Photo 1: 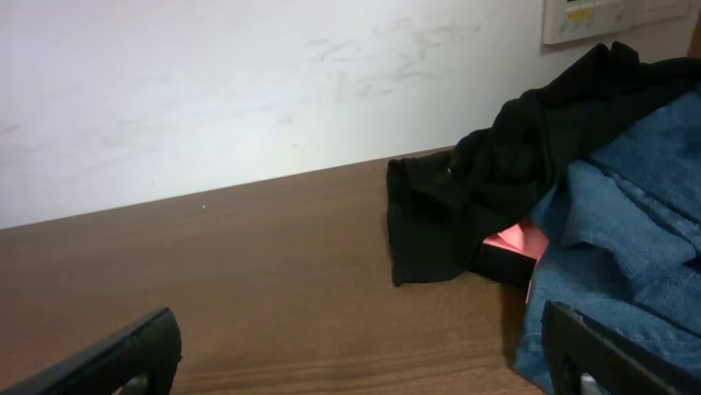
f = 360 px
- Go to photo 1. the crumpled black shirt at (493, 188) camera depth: 0.331 meters
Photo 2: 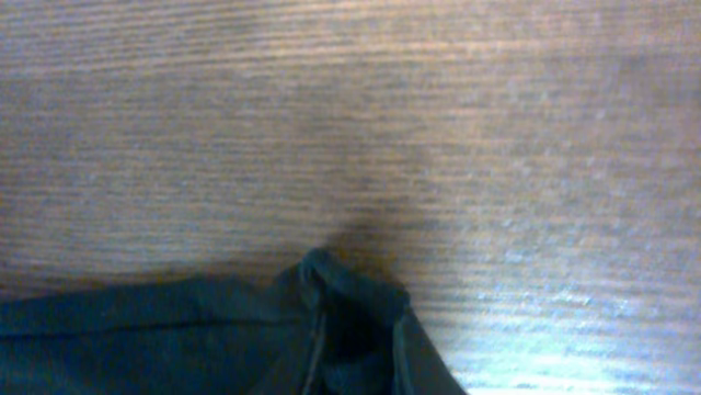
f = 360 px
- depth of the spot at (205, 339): 0.106 meters
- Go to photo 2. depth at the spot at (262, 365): 0.103 meters
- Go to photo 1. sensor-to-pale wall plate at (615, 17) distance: 0.527 meters
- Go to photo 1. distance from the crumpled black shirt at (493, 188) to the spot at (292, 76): 0.362 meters
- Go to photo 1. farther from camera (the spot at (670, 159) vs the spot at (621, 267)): the spot at (670, 159)
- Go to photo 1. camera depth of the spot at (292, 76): 0.554 meters
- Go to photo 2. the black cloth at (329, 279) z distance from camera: 0.099 meters
